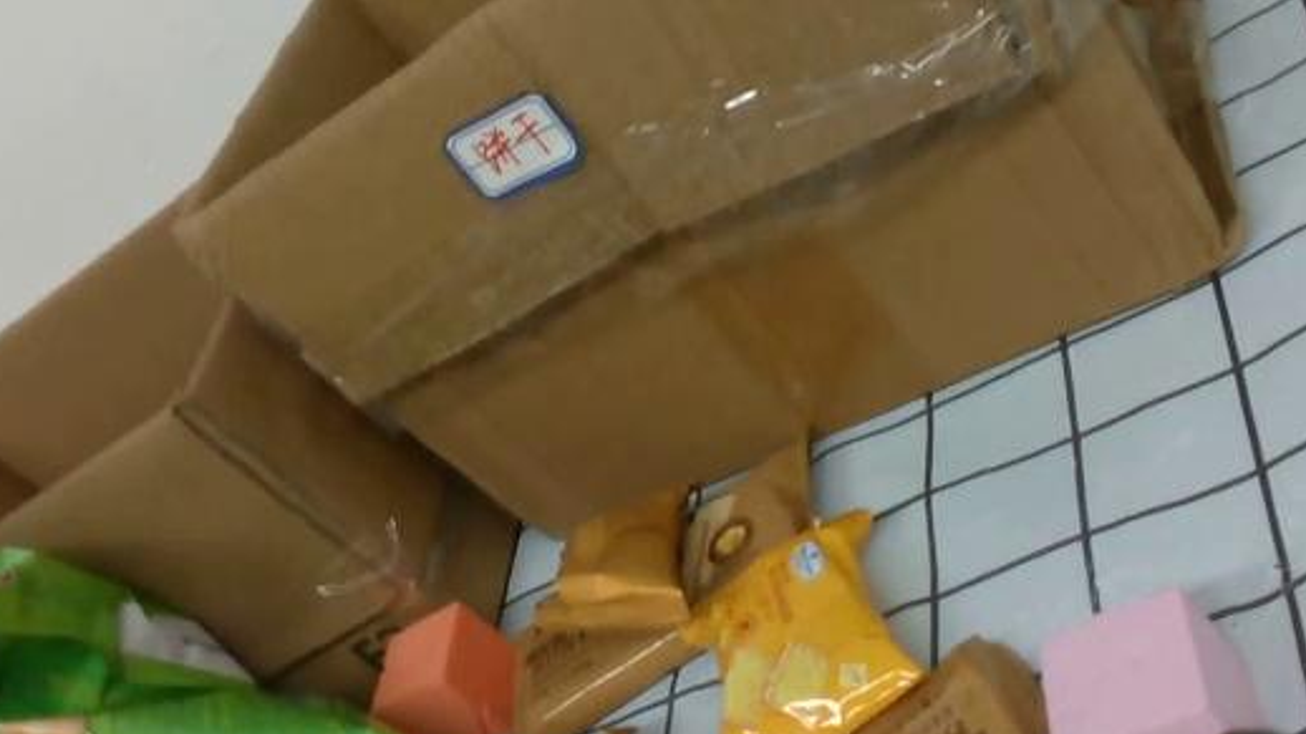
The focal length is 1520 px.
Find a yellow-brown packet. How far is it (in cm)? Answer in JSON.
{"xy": [762, 513], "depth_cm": 48.9}
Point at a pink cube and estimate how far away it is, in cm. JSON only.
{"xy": [1148, 684], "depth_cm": 33.4}
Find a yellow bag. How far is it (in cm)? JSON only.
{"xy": [813, 664], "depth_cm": 41.8}
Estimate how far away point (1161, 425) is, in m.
0.430
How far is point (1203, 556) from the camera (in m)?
0.393
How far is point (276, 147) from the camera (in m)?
0.528
